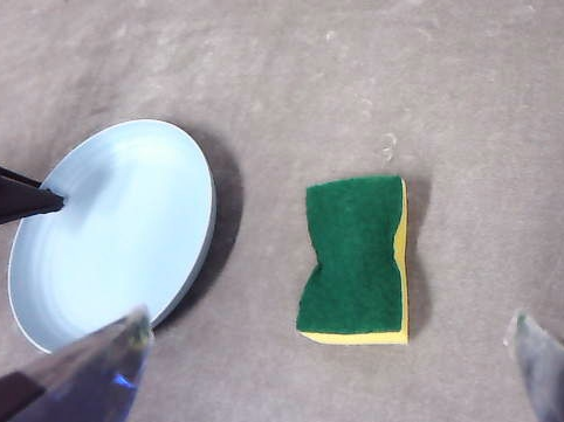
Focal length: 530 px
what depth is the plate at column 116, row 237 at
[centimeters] 44cm
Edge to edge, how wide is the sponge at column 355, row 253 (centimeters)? 6cm
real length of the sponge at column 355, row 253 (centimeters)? 10cm
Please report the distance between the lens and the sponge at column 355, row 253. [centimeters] 32cm
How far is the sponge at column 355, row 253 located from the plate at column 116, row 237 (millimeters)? 226mm
